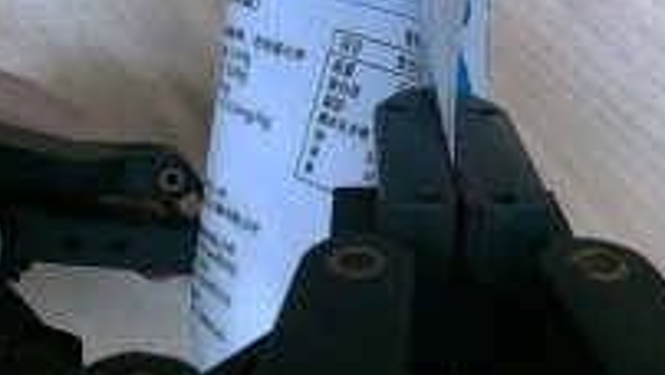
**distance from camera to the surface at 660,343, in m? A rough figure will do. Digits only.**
0.06

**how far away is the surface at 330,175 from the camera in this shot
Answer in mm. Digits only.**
139

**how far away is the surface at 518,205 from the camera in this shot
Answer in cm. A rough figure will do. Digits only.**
8

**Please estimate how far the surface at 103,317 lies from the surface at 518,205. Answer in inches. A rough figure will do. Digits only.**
9

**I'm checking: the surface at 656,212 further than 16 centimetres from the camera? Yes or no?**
yes

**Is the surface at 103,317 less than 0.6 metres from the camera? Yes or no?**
yes

